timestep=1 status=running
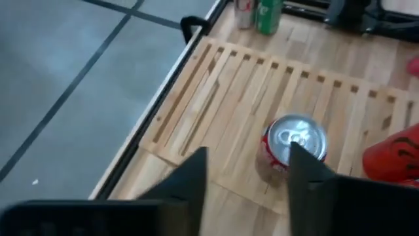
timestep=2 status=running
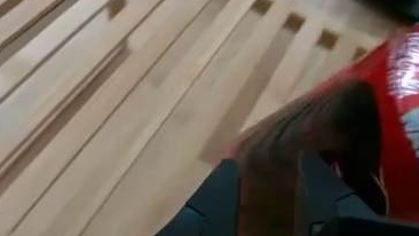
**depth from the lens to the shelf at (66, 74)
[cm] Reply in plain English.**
Maybe 21.9 centimetres.

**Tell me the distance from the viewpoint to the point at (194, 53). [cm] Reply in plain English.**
I'd estimate 24.4 centimetres.

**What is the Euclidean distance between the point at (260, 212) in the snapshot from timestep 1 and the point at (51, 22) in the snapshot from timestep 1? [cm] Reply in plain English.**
Somewhere around 269.3 centimetres.

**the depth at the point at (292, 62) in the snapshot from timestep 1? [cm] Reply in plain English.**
Maybe 38.7 centimetres.

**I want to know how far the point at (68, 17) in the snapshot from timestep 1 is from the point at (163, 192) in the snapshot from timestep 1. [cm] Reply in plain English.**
Looks like 269.7 centimetres.

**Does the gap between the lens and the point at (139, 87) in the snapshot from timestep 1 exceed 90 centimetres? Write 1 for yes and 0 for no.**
1

